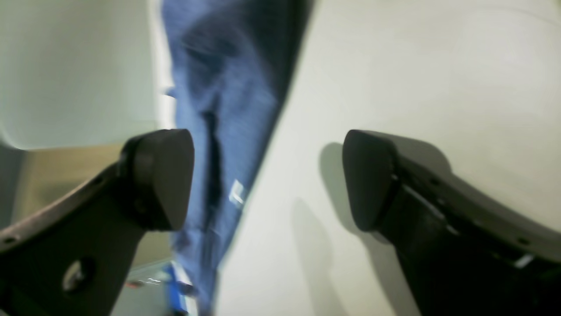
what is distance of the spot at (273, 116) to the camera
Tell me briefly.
Around 173 millimetres.
